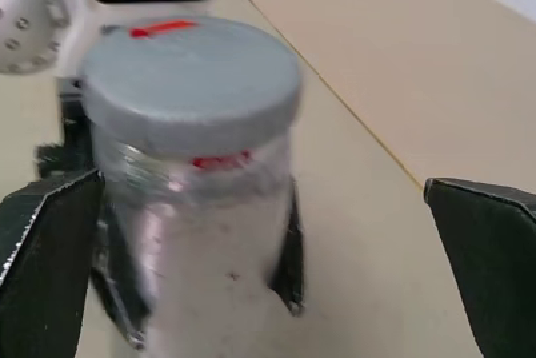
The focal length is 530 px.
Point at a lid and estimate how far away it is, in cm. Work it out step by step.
Location: (190, 86)
Edges: (83, 86), (300, 86)
Size in pixels = 300 - 83 = 217 px
Physical size: about 4.9 cm
Depth = focal length * physical size / size in pixels = 530 * 4.9 / 217 = 12.0 cm
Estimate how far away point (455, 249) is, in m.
0.092
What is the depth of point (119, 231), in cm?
12.7
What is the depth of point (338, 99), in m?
0.517
